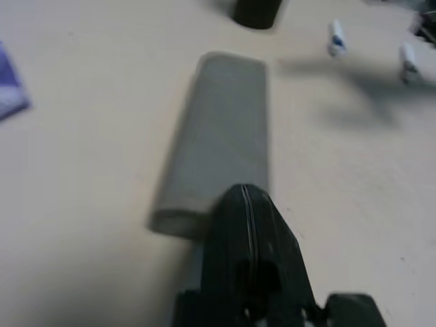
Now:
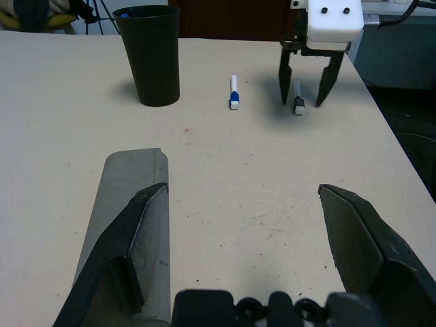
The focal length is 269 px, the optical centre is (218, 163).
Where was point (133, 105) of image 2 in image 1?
[222, 19]
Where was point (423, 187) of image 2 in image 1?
out of view
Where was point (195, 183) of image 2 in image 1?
[291, 115]
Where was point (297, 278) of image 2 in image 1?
[404, 245]
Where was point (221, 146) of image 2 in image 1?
[319, 87]
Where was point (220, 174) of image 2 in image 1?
[318, 115]
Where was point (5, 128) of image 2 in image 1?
[85, 1]
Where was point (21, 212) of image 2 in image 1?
[102, 88]
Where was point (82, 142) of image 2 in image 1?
[167, 39]
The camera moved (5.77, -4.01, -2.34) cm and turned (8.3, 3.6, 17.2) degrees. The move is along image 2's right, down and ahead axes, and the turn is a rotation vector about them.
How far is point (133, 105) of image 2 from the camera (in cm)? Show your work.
Same point in image 1: (222, 19)
Lens distortion: small
Without the rotation = (222, 19) rotated by (-8.3, -3.6, -17.2) degrees = (171, 72)
Parallax in x = 171 − 133 = 38 px
Pixels from centre = 171 − 218 = -47 px
Depth = (focal length × move right − pixels from centre × move ahead) / parallax = (269 × 5.77 − (-47) × (-2.34)) / 38 = (1552.13 − 109.98) / 38 = 1442.15 / 38 = 38.0 cm
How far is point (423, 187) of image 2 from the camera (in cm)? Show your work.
Same point in image 1: out of view, so can't triangulate
Estimated depth ≈ 24.1 cm
